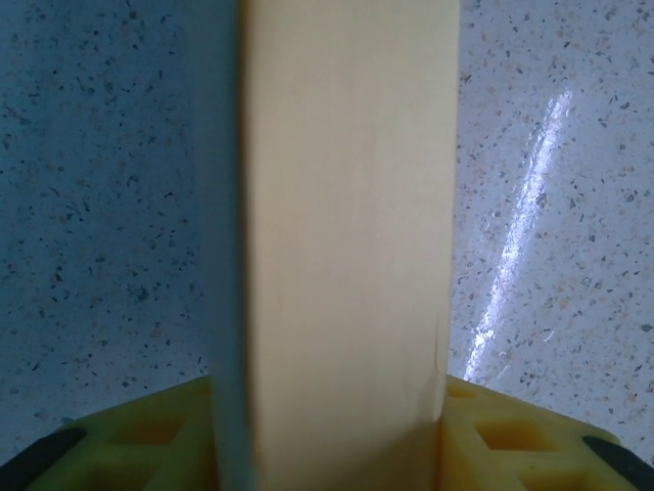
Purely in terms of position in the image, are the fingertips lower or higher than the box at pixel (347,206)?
lower
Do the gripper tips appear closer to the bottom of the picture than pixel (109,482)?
no
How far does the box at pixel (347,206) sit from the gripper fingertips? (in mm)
55
